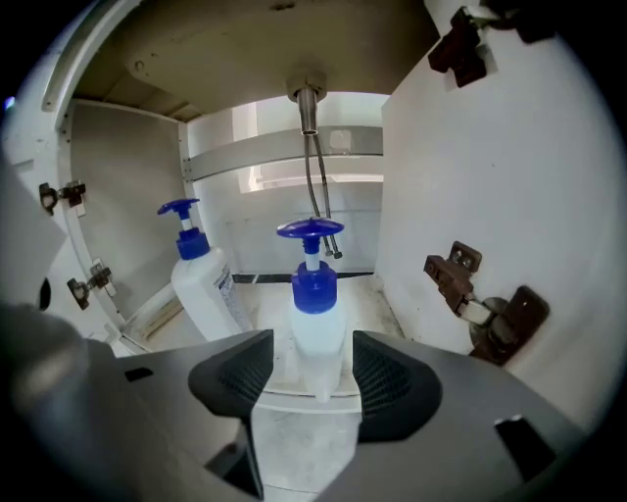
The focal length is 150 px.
Depth comparison of the point at x=234, y=155 and the point at x=338, y=387: the farther is the point at x=234, y=155.
Depth comparison of the point at x=214, y=226 and the point at x=420, y=296: the farther is the point at x=214, y=226.
Measured from the camera, the point at x=294, y=374 is 14.9 cm away.
